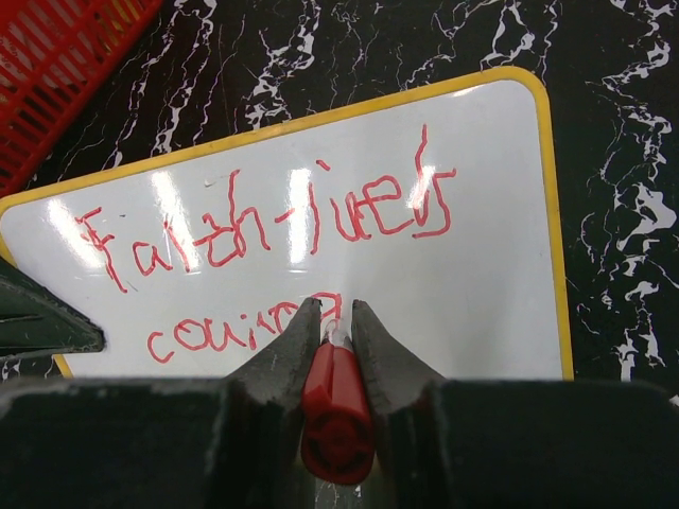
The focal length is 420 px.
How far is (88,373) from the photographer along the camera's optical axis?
0.260 m

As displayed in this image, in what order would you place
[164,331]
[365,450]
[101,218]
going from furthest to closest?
[164,331]
[101,218]
[365,450]

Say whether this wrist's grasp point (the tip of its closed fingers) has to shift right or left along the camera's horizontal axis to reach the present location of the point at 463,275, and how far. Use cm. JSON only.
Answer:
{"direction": "right", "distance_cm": 6.5}

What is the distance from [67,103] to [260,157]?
0.383 m

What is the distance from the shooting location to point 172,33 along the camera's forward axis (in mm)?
502

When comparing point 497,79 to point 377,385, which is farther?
point 497,79

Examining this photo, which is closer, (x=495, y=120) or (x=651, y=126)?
(x=495, y=120)

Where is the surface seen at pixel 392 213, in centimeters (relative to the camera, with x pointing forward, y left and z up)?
(21.6, -2.5, 2.4)

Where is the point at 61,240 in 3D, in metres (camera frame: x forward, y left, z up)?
(0.230, 0.158, 0.011)

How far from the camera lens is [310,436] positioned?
0.071 metres

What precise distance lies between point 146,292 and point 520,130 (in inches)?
8.58

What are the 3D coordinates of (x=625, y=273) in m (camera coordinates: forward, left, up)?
(0.292, -0.200, -0.010)

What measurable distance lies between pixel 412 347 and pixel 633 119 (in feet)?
0.898

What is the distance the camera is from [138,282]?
23.6 centimetres

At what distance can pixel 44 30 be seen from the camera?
1.339ft

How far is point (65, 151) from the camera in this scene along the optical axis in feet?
1.524

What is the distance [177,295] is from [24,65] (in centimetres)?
35.1

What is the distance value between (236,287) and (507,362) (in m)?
0.157

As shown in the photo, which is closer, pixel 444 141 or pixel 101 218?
pixel 444 141

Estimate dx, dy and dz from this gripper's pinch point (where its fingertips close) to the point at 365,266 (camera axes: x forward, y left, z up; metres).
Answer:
(0.076, -0.014, 0.015)

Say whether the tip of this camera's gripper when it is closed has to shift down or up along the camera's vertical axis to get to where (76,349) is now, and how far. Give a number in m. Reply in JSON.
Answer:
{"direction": "down", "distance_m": 0.034}

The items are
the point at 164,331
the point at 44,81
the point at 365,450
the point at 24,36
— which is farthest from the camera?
the point at 44,81

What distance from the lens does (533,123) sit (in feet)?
0.650

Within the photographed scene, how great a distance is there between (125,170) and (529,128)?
0.205 meters

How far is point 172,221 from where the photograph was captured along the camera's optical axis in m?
0.223

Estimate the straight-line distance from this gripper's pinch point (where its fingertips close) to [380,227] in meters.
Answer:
0.081

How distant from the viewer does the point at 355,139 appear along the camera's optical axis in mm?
207
